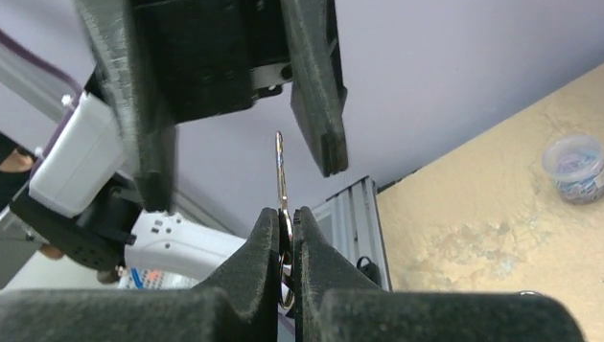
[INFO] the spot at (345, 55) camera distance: 624mm
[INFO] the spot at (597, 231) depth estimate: 441mm
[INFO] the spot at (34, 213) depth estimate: 403mm
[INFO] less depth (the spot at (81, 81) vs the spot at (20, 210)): The spot at (20, 210)
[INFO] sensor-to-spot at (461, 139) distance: 706mm
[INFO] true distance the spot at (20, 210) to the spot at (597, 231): 591mm
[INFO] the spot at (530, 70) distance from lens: 624mm
